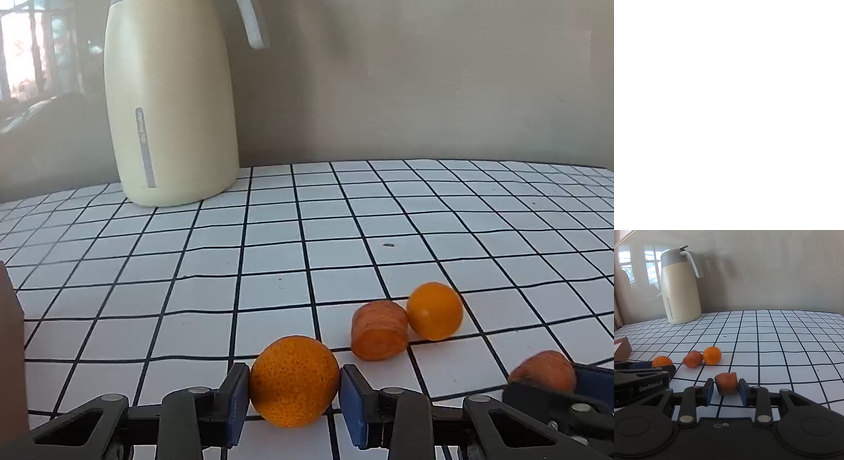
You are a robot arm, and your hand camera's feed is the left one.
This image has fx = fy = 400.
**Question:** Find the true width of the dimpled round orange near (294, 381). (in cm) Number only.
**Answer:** 3.1

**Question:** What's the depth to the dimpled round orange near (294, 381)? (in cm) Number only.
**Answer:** 13.2

